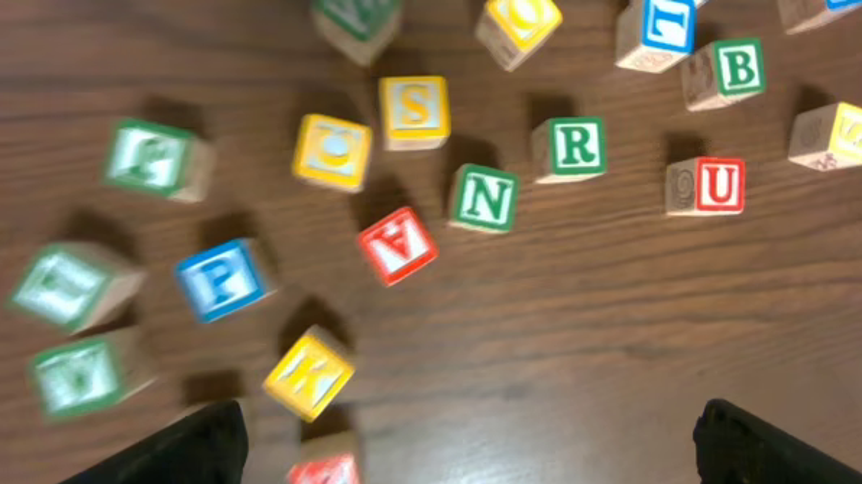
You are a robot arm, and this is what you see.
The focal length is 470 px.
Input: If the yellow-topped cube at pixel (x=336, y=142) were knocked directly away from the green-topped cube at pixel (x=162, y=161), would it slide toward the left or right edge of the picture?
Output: right
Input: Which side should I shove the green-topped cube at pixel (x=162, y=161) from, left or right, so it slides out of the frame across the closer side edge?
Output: right
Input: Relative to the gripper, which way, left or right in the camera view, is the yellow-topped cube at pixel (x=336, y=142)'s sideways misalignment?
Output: left
